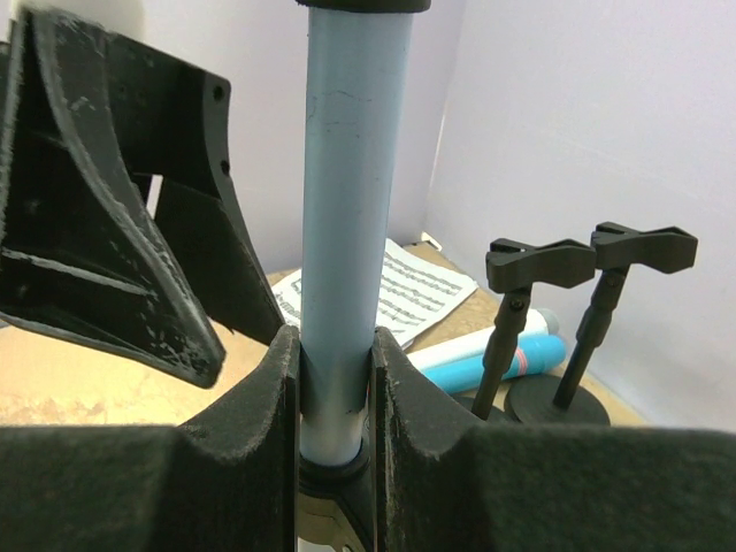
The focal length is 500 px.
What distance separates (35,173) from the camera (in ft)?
0.495

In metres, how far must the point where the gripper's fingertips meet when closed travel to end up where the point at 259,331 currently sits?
0.068

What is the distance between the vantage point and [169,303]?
15.2 cm

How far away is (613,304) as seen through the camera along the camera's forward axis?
1.507ft

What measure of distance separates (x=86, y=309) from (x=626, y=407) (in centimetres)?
59.6

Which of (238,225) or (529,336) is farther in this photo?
(529,336)

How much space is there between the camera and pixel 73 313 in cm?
16.5

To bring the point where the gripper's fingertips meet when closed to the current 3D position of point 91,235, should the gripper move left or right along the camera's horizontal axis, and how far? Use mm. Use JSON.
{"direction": "left", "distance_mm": 80}

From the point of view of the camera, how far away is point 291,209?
75.3 centimetres

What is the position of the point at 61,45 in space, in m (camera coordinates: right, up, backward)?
(-0.088, 0.066, -0.139)

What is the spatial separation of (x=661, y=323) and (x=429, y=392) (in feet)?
1.837

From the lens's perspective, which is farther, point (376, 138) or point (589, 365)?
point (589, 365)

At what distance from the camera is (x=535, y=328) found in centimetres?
62.3

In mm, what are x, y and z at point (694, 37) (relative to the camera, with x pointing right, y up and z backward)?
(308, 226, -487)

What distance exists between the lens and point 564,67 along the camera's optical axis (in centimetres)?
61.1

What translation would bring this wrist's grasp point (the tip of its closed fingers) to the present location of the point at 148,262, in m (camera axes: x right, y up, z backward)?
(-0.059, 0.022, -0.002)

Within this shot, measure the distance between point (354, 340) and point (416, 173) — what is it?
2.491 feet

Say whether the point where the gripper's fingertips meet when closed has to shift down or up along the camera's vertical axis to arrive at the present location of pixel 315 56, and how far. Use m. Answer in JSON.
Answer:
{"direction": "up", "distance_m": 0.057}

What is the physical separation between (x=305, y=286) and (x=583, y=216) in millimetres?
584

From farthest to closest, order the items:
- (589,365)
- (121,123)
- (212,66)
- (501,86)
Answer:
(501,86) → (589,365) → (212,66) → (121,123)

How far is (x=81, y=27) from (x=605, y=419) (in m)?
0.567

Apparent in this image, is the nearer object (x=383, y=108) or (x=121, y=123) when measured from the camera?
(x=383, y=108)

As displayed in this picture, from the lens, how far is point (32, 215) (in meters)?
0.155

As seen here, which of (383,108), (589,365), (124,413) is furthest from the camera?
(589,365)

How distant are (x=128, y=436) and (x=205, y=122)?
0.192 m

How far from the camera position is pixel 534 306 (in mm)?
709

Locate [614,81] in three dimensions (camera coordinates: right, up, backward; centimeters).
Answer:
(27.0, 21.4, -56.2)
